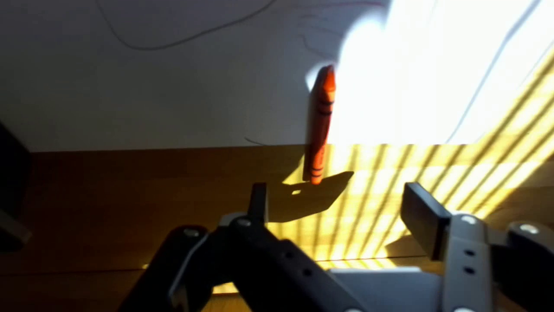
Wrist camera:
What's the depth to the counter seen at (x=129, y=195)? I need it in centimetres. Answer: about 21.0 cm
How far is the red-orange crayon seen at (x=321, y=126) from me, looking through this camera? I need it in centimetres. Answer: about 16.0 cm
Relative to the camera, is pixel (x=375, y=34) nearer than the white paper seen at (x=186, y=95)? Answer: yes
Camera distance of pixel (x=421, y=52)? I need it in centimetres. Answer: about 13.0 cm
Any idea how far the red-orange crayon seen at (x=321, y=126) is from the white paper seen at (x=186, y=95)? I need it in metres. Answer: about 0.067 m
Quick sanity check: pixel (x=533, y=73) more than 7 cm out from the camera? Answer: yes
